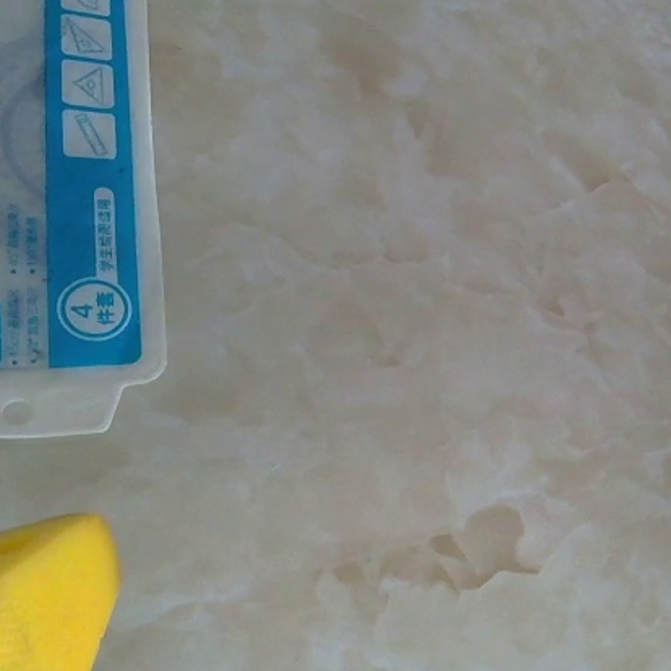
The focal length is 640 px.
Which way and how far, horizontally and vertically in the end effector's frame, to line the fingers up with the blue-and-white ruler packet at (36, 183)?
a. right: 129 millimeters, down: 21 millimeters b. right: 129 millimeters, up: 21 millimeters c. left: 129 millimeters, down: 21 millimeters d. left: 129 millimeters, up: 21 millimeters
d. left: 129 millimeters, up: 21 millimeters
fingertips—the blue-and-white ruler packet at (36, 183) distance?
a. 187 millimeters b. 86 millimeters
a. 187 millimeters
